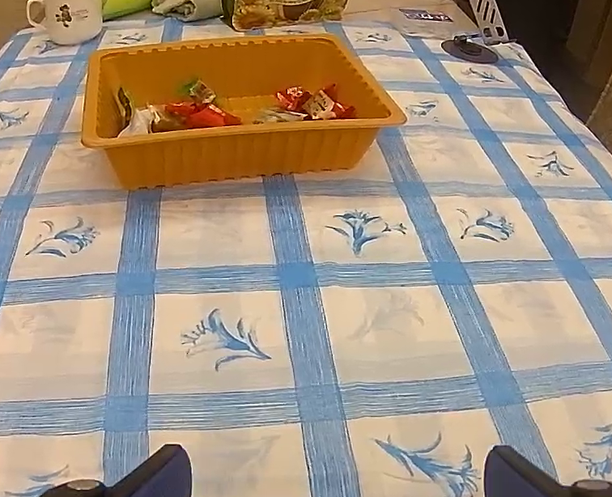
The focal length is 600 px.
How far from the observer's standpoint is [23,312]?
0.398 meters

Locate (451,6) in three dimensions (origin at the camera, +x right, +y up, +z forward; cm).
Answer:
(26.5, 45.9, 104.9)

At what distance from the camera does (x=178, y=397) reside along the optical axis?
35.7 centimetres

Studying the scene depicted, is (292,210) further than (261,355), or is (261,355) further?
(292,210)

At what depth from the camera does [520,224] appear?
0.524 m

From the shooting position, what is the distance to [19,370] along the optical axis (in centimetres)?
36.1

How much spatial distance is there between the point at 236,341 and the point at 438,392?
136 mm

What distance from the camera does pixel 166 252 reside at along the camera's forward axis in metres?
0.458

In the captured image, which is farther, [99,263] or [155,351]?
[99,263]

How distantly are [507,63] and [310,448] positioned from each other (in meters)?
0.703

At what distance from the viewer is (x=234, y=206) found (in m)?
0.508

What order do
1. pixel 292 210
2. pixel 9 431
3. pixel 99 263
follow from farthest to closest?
pixel 292 210, pixel 99 263, pixel 9 431

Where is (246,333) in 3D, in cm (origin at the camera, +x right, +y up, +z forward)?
(-4.0, -5.6, 40.2)

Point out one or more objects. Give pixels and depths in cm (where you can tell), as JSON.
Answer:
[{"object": "wrapped snacks", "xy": [199, 114]}, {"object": "orange tray", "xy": [235, 153], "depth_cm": 50.9}, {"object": "tablecloth", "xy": [320, 299], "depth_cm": 43.1}]

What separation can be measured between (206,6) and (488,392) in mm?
705

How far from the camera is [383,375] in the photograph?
1.254 feet

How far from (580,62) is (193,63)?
2867 mm

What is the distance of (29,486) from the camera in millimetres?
299
